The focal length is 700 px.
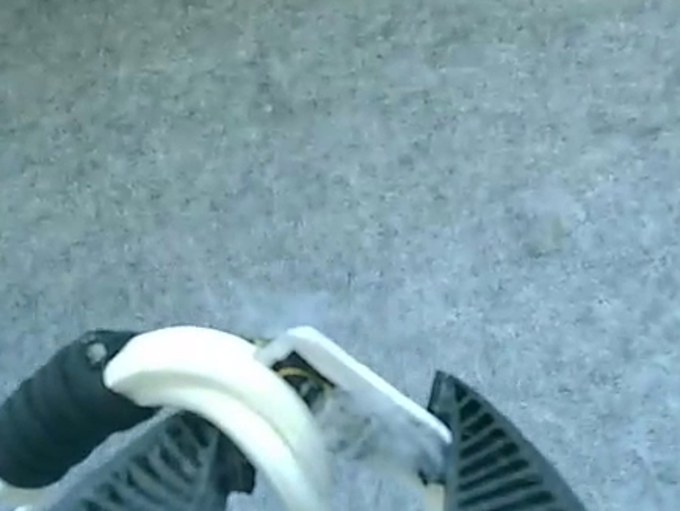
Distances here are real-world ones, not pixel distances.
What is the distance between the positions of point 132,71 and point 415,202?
0.145 m

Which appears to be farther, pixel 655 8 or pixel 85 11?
pixel 85 11

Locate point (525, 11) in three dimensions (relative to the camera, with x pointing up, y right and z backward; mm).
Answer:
(104, 79, -307)

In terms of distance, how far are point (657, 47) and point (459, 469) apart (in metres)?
0.248

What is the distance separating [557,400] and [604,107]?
11.9 cm

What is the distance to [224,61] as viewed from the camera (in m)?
0.315

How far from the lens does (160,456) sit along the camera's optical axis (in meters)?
0.102

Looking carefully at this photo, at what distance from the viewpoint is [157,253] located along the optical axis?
0.924 feet

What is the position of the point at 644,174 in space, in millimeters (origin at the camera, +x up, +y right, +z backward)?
(30, 114, -272)

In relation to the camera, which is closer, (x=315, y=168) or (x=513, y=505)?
(x=513, y=505)

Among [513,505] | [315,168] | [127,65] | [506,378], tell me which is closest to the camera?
[513,505]

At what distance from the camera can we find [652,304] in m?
0.252

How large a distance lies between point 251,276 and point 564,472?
131 millimetres

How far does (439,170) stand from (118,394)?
195mm

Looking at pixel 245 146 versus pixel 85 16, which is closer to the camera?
pixel 245 146

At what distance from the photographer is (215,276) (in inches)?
10.82

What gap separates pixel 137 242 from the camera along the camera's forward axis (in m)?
0.285

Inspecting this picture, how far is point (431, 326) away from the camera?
0.258m

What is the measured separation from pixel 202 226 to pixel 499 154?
0.121 metres

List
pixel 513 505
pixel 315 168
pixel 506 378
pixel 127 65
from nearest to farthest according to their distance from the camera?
pixel 513 505, pixel 506 378, pixel 315 168, pixel 127 65

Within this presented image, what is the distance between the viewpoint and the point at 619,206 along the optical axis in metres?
0.268

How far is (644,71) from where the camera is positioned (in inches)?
11.36

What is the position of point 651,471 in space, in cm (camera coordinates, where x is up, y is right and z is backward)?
(-7.0, 10.0, -23.2)
